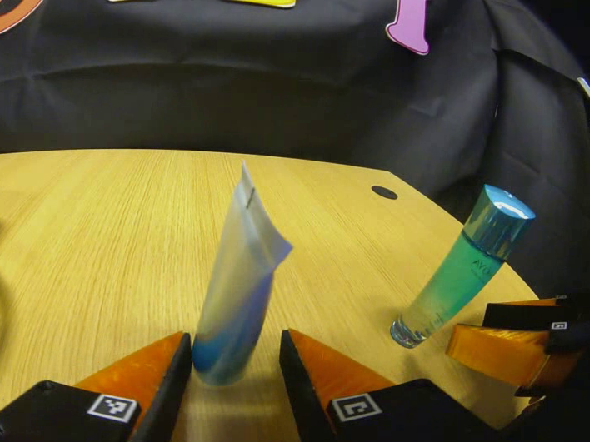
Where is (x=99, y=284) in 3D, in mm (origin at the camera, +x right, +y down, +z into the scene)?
(-141, 54, 150)

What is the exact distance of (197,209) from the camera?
0.277 metres

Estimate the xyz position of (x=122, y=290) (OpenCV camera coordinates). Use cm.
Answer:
(-12.2, 5.8, 15.4)

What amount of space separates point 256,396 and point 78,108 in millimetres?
529

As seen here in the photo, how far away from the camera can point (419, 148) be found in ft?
1.981

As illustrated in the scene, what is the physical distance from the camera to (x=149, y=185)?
0.301m

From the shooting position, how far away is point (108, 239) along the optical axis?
0.194 m

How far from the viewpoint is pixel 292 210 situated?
0.328 metres

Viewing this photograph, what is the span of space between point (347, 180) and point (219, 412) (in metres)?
0.448

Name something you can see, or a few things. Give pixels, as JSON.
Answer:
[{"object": "tube", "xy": [240, 286]}]

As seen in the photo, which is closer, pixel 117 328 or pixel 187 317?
pixel 117 328

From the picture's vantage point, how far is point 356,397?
0.072 meters

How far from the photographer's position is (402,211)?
16.55 inches

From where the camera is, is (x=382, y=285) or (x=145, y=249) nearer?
(x=145, y=249)

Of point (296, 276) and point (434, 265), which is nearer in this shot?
point (296, 276)

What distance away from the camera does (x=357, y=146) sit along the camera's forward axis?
55.2 cm

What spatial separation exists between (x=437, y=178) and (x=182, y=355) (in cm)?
76.6

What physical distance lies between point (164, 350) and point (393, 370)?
158mm
